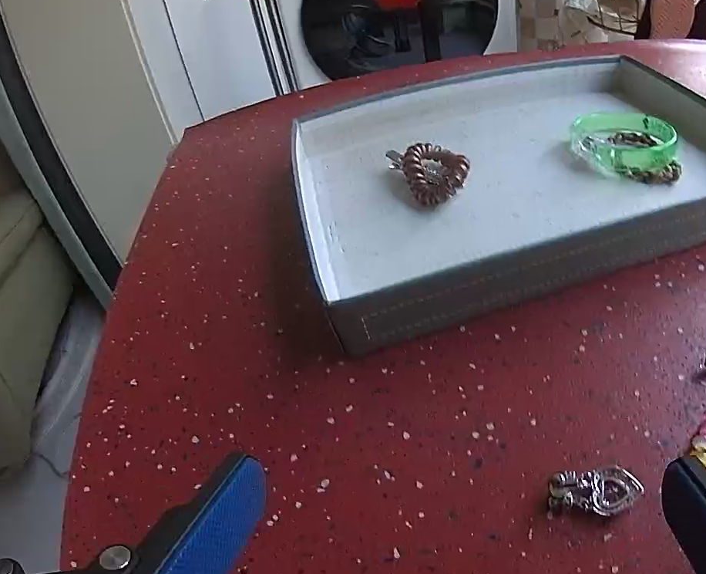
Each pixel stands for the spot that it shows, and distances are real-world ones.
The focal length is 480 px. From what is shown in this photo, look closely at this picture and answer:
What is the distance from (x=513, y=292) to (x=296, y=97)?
378 mm

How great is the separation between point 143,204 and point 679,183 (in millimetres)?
1000

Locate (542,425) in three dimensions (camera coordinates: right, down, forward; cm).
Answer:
(7.1, 5.3, 16.5)

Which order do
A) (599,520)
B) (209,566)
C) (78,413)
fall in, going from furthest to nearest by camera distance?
(78,413)
(599,520)
(209,566)

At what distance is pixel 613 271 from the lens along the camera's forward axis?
208mm

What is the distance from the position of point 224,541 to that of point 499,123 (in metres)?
0.331

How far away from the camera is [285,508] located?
171 mm

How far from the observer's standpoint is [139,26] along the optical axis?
2.476 feet

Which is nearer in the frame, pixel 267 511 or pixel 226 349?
pixel 267 511

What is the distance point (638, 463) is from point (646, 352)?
5.3 cm

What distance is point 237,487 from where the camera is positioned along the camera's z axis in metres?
0.100

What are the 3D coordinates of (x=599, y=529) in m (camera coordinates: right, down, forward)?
(0.080, 0.083, 0.130)

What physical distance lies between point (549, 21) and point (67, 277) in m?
1.449

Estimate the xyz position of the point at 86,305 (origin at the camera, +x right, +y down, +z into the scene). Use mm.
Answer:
(-762, 38, 1197)

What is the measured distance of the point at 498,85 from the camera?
0.345m

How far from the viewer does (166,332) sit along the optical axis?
266mm

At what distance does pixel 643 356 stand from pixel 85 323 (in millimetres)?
1327

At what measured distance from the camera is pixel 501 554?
13.6 cm

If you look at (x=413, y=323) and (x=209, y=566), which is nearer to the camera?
(x=209, y=566)

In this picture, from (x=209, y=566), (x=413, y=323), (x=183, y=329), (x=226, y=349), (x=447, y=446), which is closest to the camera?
(x=209, y=566)

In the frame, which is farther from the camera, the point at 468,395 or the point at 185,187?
the point at 185,187

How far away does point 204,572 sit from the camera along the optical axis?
0.263 ft

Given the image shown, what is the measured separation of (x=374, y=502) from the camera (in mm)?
163
